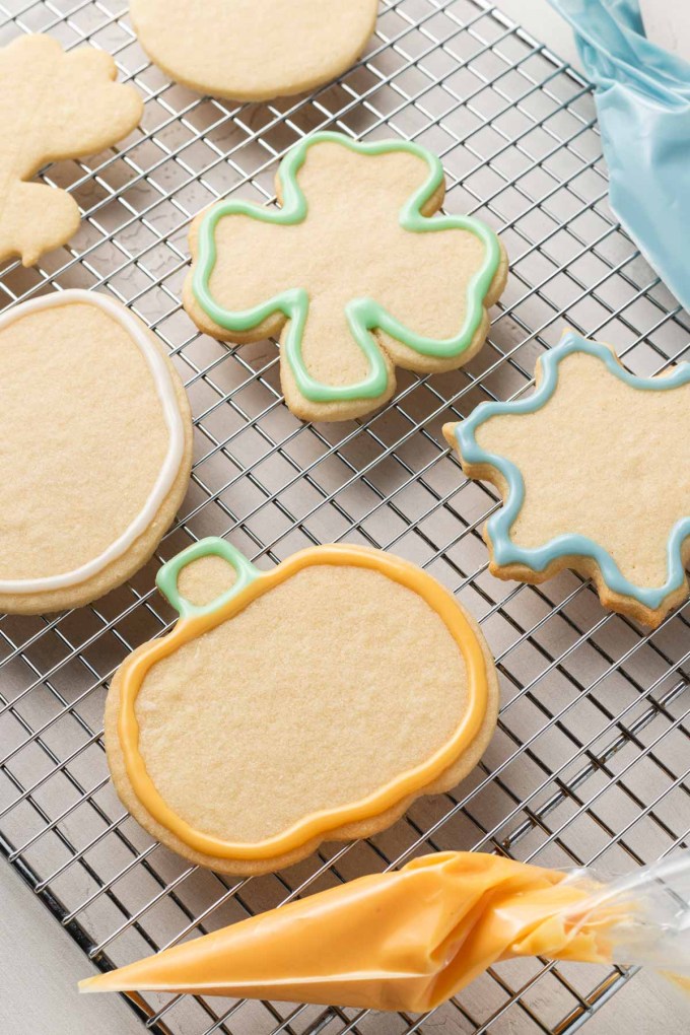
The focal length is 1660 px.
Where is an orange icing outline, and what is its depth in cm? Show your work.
Position in the image: (323, 816)
Edge pixels: (130, 781), (472, 629)
Apparent size = sqrt((472 - 130)^2 + (781 - 629)^2) = 374 px
True size ≈ 7.8 cm
Distance from the camera = focal length * true size / apparent size = 1660 * 7.8 / 374 = 34.6 cm
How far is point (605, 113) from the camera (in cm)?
41.1
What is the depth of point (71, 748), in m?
0.361
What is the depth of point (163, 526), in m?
0.365
